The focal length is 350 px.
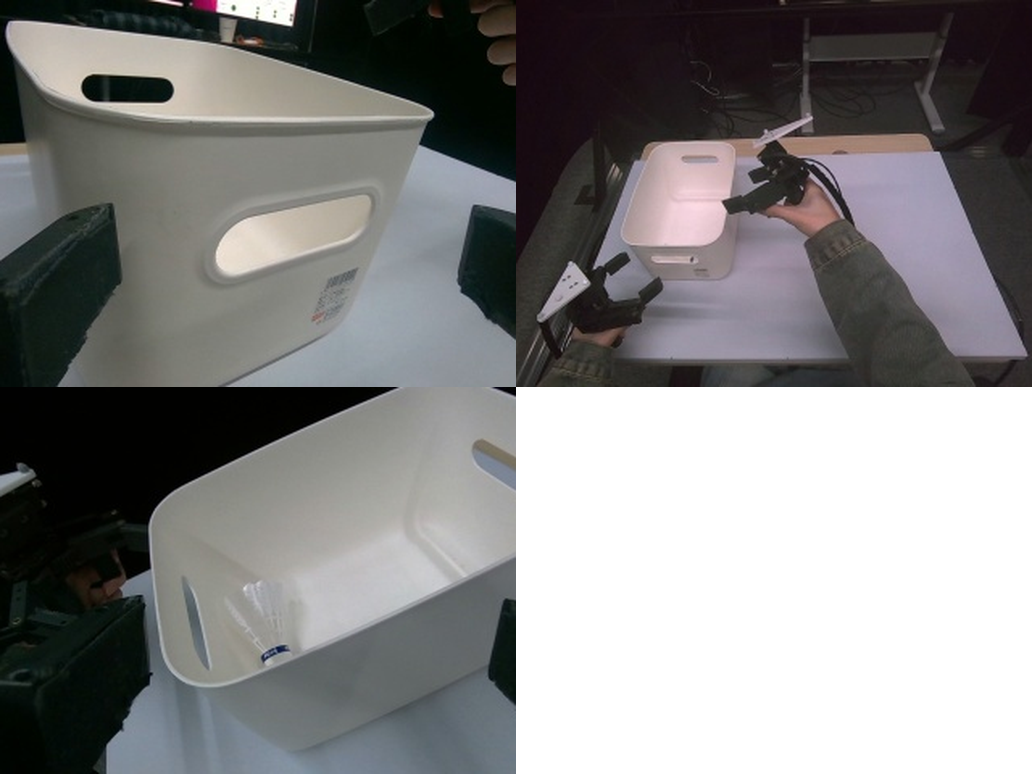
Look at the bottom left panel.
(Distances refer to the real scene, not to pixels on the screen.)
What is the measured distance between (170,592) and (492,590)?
182 millimetres

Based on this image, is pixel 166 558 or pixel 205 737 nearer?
pixel 166 558

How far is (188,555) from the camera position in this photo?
294mm

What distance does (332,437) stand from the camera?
0.927 feet

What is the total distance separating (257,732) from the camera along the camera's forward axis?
22.0 cm

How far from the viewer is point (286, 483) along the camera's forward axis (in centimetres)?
29.8

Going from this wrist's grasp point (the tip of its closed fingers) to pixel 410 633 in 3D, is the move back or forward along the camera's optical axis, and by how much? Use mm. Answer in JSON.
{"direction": "forward", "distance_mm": 54}

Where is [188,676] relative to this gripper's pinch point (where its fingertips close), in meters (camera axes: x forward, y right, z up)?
(0.067, -0.052, -0.042)

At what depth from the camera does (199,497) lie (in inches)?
11.20

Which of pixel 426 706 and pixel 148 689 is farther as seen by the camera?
pixel 148 689

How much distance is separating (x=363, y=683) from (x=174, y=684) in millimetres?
210

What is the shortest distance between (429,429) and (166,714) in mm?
346

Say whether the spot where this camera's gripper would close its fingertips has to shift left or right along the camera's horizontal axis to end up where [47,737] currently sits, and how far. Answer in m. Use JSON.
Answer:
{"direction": "left", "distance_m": 0.051}

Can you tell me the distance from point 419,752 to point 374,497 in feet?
0.732

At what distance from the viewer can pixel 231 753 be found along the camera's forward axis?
28.5 cm

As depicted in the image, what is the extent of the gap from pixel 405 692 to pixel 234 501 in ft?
0.646

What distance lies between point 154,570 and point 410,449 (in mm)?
245

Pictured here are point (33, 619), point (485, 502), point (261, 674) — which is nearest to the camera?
point (261, 674)

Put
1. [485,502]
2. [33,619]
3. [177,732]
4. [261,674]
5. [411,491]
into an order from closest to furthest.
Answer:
[261,674] → [33,619] → [485,502] → [177,732] → [411,491]

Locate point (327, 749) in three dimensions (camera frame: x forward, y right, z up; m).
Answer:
(0.261, 0.053, -0.127)

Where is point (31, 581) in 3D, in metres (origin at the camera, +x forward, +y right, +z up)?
(0.272, -0.168, -0.001)

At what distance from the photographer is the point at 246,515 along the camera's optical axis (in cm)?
30.9

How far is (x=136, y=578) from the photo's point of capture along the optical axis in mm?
467

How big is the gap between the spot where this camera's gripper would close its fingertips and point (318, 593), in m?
0.247

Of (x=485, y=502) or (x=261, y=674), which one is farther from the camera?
(x=485, y=502)

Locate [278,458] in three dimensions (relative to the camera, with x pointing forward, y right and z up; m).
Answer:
(0.282, 0.017, 0.098)

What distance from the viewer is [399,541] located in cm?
35.9
